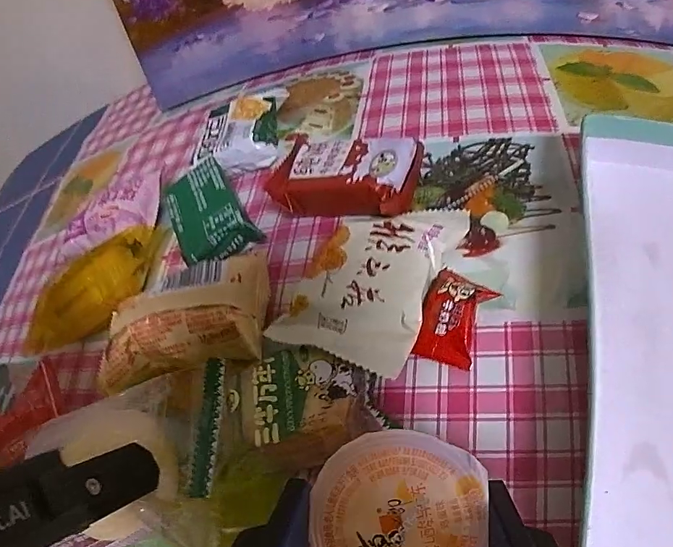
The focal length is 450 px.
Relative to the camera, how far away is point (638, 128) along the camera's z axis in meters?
0.185

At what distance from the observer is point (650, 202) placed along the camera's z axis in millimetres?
184

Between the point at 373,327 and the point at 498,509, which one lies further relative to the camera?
the point at 373,327

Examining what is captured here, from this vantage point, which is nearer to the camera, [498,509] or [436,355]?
[498,509]

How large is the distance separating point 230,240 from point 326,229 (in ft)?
0.177

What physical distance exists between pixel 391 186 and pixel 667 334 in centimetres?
14.6

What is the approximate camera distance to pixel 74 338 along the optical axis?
26.5cm

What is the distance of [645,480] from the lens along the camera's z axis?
12.0 centimetres

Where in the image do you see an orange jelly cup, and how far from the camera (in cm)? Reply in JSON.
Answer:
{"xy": [401, 529], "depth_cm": 9.7}

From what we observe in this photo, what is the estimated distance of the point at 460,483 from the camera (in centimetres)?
10.0

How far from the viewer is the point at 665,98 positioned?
0.749ft

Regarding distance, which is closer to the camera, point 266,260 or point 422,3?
point 266,260

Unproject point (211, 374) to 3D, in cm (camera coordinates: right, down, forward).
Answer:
(-5.5, 4.2, 18.4)

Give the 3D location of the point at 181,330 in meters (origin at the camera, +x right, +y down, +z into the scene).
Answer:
(-0.071, 0.023, 0.194)

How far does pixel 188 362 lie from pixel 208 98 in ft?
1.037

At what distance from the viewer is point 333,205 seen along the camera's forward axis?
24.1 centimetres

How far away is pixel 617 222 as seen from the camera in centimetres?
18.4

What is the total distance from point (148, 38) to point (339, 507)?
1.510ft

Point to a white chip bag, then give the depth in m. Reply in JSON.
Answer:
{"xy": [361, 290], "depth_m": 0.185}
